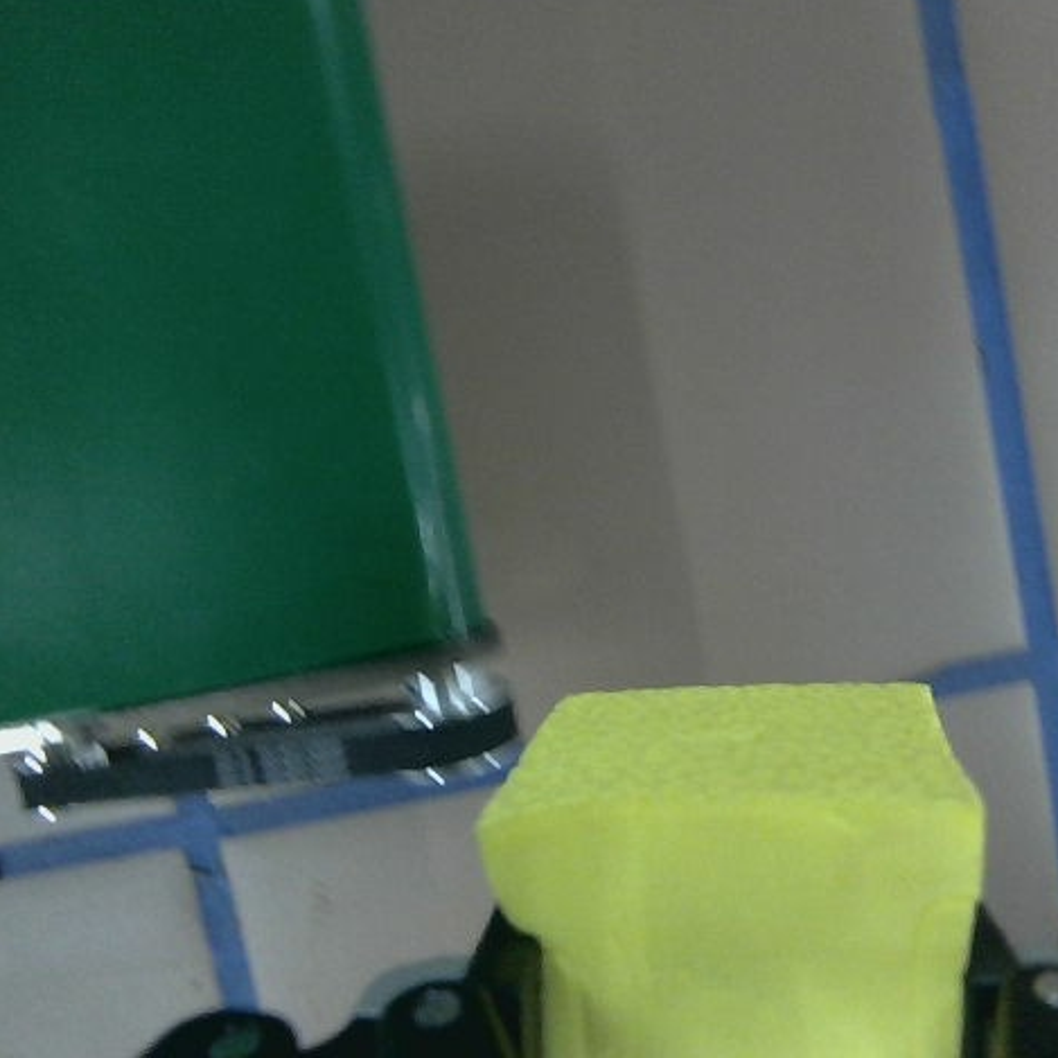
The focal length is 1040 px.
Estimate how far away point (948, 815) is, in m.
0.12
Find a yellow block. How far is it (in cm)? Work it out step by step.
Pixel: (738, 867)
Edge pixels: (488, 870), (980, 870)
Size in pixels = 980 - 488 = 492 px
Real size ~ 5.9 cm
Depth = focal length * real size / size in pixels = 1040 * 5.9 / 492 = 12.5 cm
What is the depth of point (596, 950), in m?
0.13
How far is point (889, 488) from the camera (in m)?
0.29
